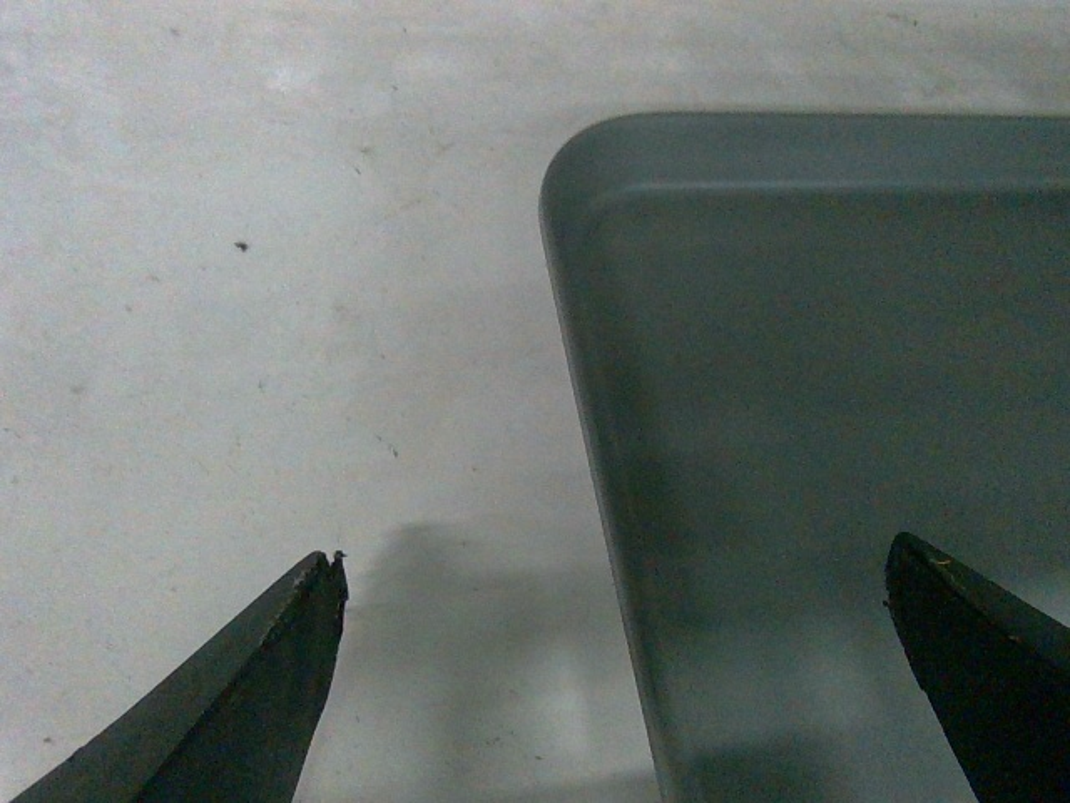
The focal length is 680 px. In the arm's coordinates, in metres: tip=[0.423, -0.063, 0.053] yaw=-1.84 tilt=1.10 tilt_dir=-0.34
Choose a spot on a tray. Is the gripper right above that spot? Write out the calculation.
Tray: pixel (815, 305)
Spot straight below the gripper: (584, 602)
Gap right in the image ≈ 0.059 m
Gap up in the image ≈ 0.071 m
Image right, in the arm's axes = (cos(yaw), sin(yaw)) = (cos(-1.84), sin(-1.84)) = (-0.266, -0.964)
Image up, in the arm's axes = (-sin(yaw), cos(yaw)) = (0.964, -0.266)
Move = gap right · image right + gap up · image up = 0.059 · (-0.266, -0.964) + 0.071 · (0.964, -0.266) = (0.053, -0.076) m
Goal = tip + move = (0.423, -0.063) + (0.053, -0.076) = (0.476, -0.139) m
Distance to move = √(0.053² + (-0.076)²) = 0.093 m
Lined up (within 0.02 m)? 0.093 ≥ 0.02, so no
